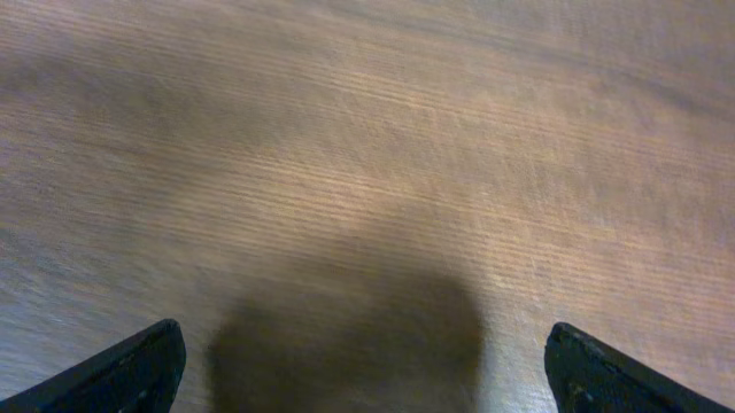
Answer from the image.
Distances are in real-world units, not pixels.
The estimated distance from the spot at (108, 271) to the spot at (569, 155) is 17 cm.
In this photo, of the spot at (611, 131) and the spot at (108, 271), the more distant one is the spot at (611, 131).
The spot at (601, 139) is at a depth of 15 cm.
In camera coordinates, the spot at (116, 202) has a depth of 12 cm.
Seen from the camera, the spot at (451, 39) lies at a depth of 16 cm.
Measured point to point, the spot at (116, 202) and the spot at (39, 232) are 2 cm apart.
